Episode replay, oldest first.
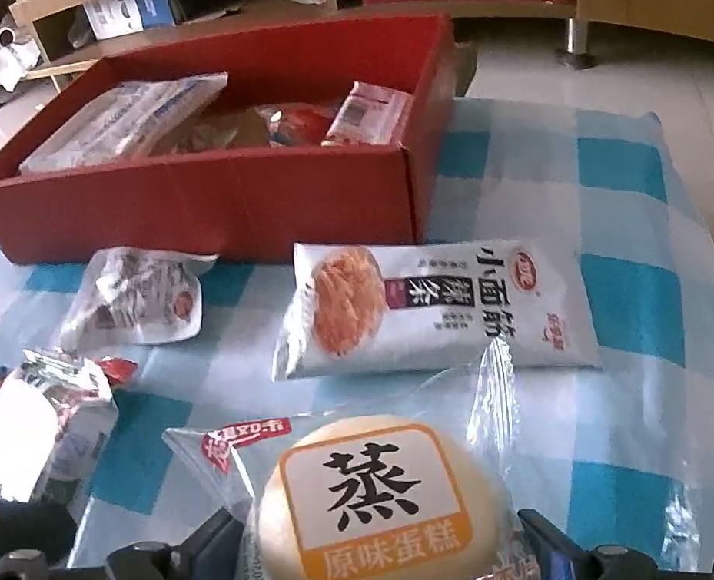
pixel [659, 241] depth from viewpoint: 0.275 m
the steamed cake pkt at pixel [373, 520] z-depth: 0.100 m
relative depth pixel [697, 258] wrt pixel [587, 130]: -0.072 m
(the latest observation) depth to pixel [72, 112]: 0.392 m
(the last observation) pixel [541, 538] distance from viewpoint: 0.101 m
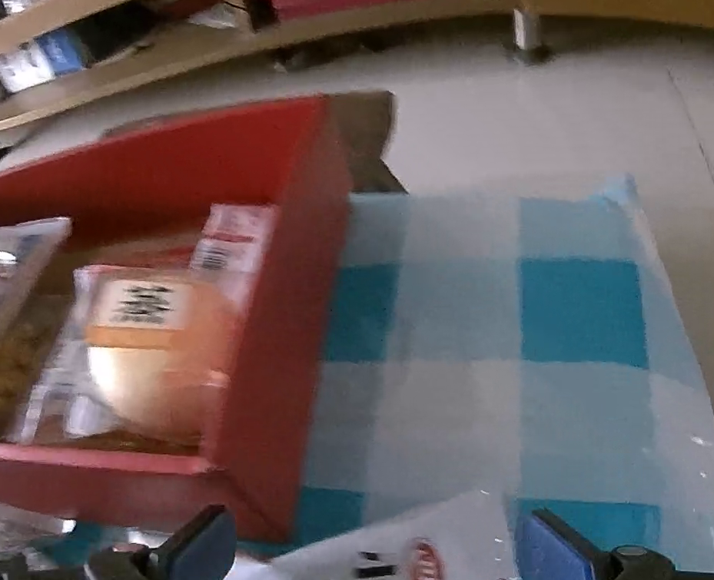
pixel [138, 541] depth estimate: 0.204 m
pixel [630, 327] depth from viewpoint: 0.221 m
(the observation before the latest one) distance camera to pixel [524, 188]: 0.314 m
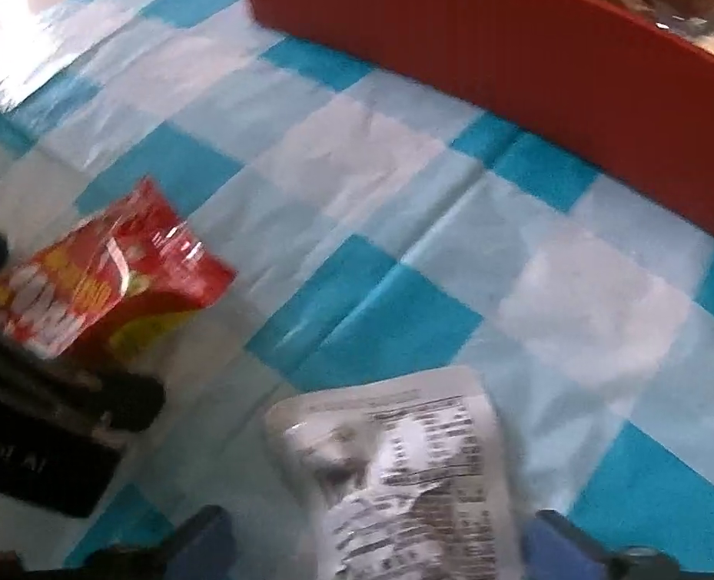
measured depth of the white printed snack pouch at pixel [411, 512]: 0.143 m
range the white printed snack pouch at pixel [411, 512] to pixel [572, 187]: 0.138 m
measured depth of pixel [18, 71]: 0.291 m
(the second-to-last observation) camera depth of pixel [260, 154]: 0.285 m
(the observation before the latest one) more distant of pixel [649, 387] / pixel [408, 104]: Pixel [408, 104]
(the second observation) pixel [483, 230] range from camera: 0.271 m
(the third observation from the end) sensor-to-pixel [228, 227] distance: 0.288 m
